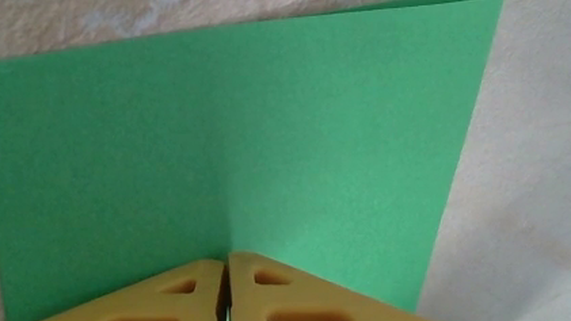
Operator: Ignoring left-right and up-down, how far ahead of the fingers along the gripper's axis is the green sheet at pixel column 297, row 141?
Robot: 0.3 inches
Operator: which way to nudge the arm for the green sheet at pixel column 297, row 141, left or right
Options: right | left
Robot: right
